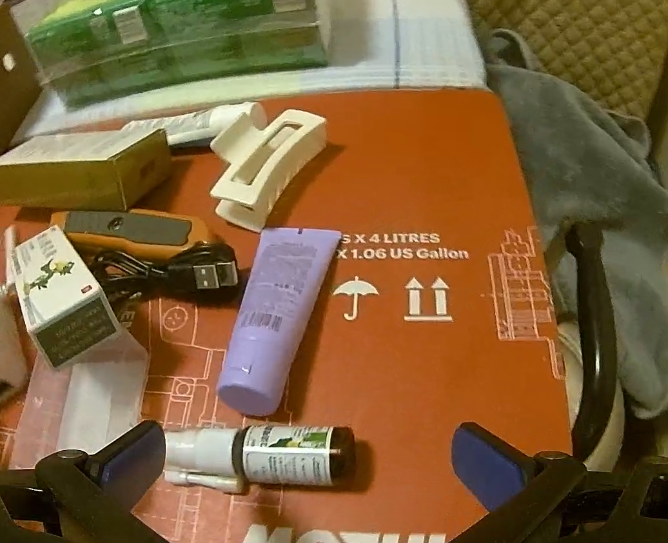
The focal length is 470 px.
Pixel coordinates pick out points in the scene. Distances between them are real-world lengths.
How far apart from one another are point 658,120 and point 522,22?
0.37m

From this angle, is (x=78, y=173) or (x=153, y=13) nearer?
(x=78, y=173)

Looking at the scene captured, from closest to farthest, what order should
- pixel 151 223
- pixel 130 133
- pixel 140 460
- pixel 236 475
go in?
pixel 140 460 → pixel 236 475 → pixel 151 223 → pixel 130 133

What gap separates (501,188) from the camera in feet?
0.93

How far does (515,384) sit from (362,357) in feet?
0.24

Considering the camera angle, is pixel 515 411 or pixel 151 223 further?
pixel 151 223

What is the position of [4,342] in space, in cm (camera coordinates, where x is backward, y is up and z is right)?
(-22.6, -3.7, -18.7)

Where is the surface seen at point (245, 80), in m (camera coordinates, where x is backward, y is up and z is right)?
(-0.381, 0.162, -0.072)

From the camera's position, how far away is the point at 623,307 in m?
0.55

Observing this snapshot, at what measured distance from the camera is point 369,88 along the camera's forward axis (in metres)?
0.36

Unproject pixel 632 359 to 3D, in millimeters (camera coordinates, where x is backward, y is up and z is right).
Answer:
(-529, -104, 385)

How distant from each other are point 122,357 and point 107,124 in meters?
0.24

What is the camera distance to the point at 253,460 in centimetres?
18.0

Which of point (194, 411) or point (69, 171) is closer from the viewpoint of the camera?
point (194, 411)

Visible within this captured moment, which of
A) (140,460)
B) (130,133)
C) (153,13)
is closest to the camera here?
(140,460)

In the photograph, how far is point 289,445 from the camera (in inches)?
7.06

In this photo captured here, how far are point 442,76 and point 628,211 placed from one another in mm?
386

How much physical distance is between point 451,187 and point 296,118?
107mm

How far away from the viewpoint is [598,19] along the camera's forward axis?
1.965 feet

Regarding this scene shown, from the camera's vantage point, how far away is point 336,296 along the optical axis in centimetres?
24.9

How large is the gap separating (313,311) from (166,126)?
0.19 meters

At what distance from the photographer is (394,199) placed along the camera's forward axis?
0.28m

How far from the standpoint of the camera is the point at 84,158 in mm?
272
